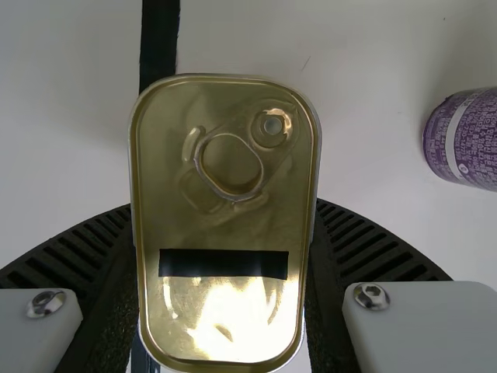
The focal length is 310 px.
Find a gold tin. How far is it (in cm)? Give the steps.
Location: (233, 225)
Edges: (133, 223), (313, 223)
Size in the image = 313 - 133 = 180 px
Physical size ~ 5.3 cm
Depth = focal length * physical size / size in the image = 310 * 5.3 / 180 = 9.1 cm
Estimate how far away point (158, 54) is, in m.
0.16
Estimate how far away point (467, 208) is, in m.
0.20
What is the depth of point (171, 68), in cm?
16.5
